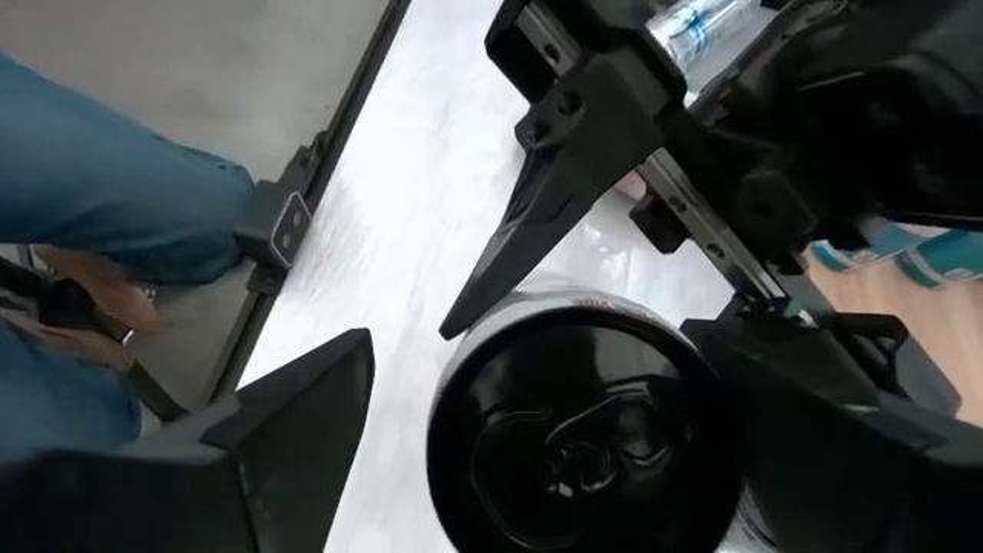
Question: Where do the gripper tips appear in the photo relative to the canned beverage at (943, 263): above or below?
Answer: below

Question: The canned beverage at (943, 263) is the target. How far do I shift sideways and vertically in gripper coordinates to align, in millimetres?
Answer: 313 right; 59 down

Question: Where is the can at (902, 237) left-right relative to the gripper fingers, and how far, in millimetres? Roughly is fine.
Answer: 256 right

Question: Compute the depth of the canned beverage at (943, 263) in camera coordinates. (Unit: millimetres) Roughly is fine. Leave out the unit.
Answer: 351

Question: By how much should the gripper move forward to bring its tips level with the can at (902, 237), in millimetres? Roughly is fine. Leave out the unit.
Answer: 212

